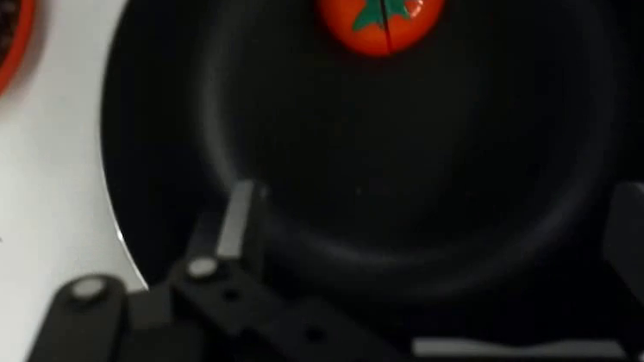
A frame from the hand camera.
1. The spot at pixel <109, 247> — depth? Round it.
37 centimeters.
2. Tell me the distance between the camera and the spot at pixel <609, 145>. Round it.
31 centimeters.
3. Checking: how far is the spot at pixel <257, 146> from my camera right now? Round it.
34 centimeters.
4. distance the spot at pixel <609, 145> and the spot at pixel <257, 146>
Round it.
18 centimeters.
